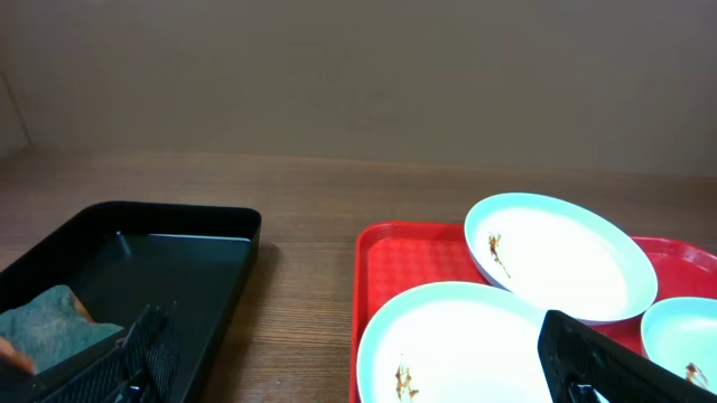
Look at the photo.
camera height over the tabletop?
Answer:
roughly 248 mm
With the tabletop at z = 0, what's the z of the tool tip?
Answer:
roughly 171 mm
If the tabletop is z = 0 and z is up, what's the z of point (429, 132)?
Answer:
roughly 53 mm
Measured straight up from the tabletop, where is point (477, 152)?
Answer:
roughly 23 mm
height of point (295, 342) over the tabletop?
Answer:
roughly 0 mm
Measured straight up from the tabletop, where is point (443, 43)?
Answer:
roughly 190 mm
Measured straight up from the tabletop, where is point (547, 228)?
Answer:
roughly 19 mm
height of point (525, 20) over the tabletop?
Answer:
roughly 226 mm
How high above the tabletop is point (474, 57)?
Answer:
roughly 174 mm
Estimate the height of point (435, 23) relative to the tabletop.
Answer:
roughly 215 mm
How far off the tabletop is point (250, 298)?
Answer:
roughly 0 mm
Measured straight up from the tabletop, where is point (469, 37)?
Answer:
roughly 200 mm
